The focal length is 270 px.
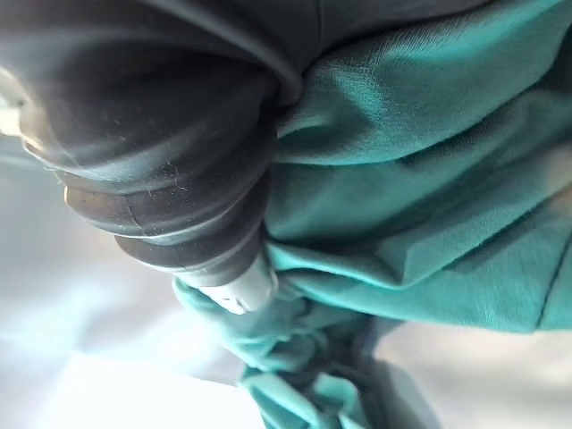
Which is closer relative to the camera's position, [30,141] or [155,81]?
[155,81]

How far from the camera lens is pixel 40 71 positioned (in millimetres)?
62

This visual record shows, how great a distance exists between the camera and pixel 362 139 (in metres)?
0.06

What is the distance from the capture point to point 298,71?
6.4 cm

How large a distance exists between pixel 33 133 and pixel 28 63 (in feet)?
0.07

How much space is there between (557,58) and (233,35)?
0.272 feet

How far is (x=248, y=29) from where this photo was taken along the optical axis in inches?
2.48

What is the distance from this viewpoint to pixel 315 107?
0.06 metres

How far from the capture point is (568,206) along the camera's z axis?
7.4cm

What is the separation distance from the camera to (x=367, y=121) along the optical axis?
6.2 cm

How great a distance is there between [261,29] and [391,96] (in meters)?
0.03

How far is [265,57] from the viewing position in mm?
59

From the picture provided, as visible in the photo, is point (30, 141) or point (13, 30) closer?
point (13, 30)

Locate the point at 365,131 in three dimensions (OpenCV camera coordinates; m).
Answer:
(0.021, -0.022, 0.063)

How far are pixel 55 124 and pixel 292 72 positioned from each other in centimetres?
6.5

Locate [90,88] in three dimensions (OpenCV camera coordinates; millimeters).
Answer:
(-32, -23, 46)

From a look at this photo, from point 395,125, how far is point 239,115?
3.8cm

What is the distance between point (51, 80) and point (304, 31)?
0.198ft

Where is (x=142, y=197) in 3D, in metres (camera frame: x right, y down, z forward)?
(-0.031, -0.006, 0.061)

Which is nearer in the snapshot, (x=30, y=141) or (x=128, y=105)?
(x=128, y=105)

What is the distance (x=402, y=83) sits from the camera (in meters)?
0.06
